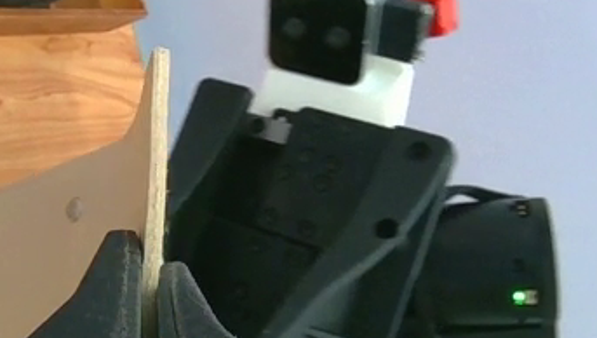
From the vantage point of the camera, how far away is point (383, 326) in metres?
0.264

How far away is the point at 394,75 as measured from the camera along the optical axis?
0.299m

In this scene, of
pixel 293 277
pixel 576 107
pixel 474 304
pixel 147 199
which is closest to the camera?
pixel 147 199

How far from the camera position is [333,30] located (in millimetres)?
287

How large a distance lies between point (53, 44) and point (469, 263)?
1.443 ft

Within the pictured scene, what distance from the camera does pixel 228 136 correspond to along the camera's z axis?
27.8 centimetres

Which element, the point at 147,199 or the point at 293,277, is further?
the point at 293,277

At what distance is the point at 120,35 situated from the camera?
0.765 meters

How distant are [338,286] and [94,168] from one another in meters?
0.092

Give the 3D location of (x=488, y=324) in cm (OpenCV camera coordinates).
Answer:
(8.0, 6.8, 34.6)

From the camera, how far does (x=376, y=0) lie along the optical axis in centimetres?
28.1

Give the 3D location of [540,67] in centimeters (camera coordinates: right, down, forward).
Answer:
(22.8, -9.8, 78.0)

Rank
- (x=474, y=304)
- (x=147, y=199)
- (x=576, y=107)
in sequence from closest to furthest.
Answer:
(x=147, y=199)
(x=474, y=304)
(x=576, y=107)

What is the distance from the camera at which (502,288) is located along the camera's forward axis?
0.338 m

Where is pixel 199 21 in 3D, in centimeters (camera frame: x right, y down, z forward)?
(-11.7, -17.1, 86.9)

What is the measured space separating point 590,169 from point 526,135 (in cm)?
6.5

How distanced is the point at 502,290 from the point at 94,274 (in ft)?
0.819

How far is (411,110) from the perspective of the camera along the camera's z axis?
0.814 m

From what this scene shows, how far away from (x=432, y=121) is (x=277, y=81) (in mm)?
524

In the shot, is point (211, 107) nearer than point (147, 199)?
No

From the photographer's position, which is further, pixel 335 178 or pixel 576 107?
pixel 576 107

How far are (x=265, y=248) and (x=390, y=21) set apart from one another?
0.096m

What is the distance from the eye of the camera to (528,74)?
0.783m
